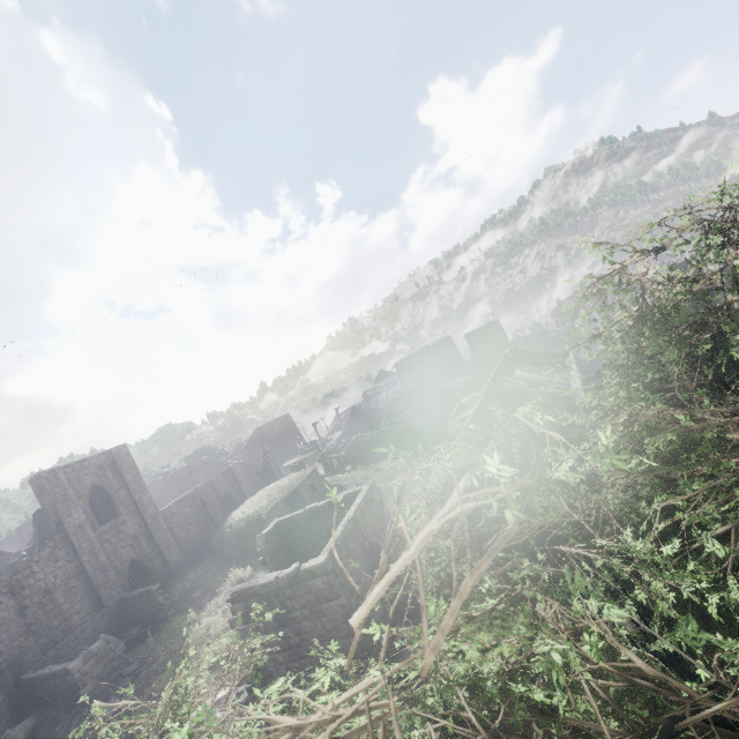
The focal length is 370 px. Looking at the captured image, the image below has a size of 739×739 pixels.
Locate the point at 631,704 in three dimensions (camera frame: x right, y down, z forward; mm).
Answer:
(1488, 1908, 2102)

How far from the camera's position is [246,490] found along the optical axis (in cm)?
3756

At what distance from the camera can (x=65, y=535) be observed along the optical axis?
923 inches

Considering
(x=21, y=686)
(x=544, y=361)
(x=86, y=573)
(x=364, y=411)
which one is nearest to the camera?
(x=21, y=686)

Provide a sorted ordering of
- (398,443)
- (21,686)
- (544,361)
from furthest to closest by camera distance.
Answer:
1. (398,443)
2. (544,361)
3. (21,686)

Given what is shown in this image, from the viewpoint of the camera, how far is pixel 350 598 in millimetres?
12055

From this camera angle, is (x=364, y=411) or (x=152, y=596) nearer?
(x=152, y=596)

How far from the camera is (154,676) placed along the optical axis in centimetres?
1820

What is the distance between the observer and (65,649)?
2103cm

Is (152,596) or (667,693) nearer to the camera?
(667,693)

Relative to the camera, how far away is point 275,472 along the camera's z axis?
4244 centimetres

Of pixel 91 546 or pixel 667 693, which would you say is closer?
pixel 667 693

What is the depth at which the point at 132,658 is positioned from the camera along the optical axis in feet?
62.5

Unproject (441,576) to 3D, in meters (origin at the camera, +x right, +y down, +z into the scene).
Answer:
(0.90, 2.59, 4.62)

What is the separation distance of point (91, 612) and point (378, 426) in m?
28.7

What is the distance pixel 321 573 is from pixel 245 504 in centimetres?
2193

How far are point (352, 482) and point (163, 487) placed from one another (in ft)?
127

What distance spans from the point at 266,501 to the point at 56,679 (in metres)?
14.2

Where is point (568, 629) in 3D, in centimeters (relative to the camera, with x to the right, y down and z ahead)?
(105, 137, 195)

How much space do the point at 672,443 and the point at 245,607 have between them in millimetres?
14323

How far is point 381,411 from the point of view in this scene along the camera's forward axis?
5266 cm

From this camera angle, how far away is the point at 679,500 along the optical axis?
205cm

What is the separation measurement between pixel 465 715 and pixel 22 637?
29.5 metres
